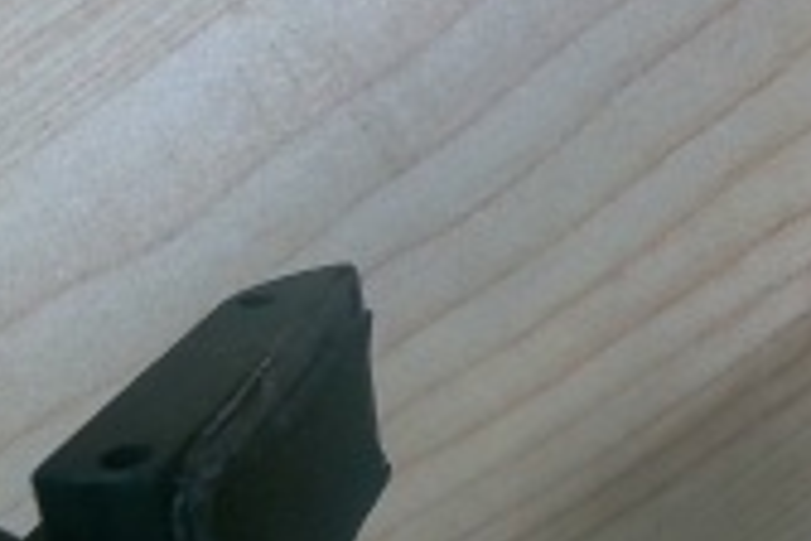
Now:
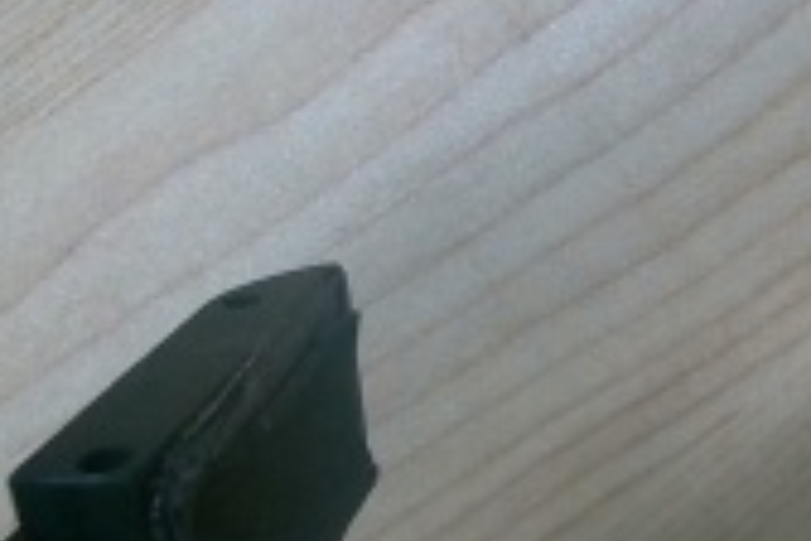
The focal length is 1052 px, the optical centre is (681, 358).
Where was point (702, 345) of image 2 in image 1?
[575, 486]
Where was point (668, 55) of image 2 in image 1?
[545, 194]
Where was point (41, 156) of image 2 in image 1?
out of view
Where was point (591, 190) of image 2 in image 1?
[467, 330]
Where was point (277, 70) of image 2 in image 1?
[146, 198]
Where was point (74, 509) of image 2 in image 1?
on the gripper
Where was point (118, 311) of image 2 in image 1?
out of view
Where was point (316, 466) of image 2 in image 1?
on the gripper
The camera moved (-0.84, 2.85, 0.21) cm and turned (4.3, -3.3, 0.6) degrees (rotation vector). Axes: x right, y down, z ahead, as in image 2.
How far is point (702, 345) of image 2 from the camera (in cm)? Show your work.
Match in image 1: (575, 486)
Lens distortion: small
Without the rotation = (575, 486) rotated by (-4.3, 3.3, -0.6) degrees = (637, 567)
Disparity in y = 567 − 345 = 222 px
Pixels from centre = 567 − 358 = 209 px
Depth = (focal length × move down − pixels from centre × move ahead) / disparity = (1052 × 2.85 − 209 × 0.21) / 222 = (2998.2 − 43.89) / 222 = 2954.31 / 222 = 13.3 cm
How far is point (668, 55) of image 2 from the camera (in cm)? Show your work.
Match in image 1: (545, 194)
Lens distortion: small
Without the rotation = (545, 194) rotated by (-4.3, 3.3, -0.6) degrees = (606, 276)
Disparity in y = 276 − 55 = 221 px
Pixels from centre = 276 − 358 = -82 px
Depth = (focal length × move down − pixels from centre × move ahead) / disparity = (1052 × 2.85 − (-82) × 0.21) / 221 = (2998.2 − (-17.22)) / 221 = 3015.42 / 221 = 13.6 cm
